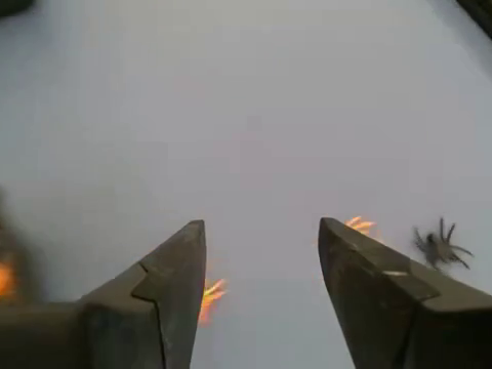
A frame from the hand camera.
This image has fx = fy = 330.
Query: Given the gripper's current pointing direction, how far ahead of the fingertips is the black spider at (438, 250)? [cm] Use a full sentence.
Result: The gripper's remaining advance to be level with the black spider at (438, 250) is 8.0 cm.
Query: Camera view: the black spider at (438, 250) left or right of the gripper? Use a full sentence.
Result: Horizontally, the black spider at (438, 250) is offset from the gripper to the right.
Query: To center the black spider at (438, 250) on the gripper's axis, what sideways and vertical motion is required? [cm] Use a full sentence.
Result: The sideways and vertical offset from the gripper's axis to the black spider at (438, 250) is 11.8 cm to the right and 5.4 cm down.
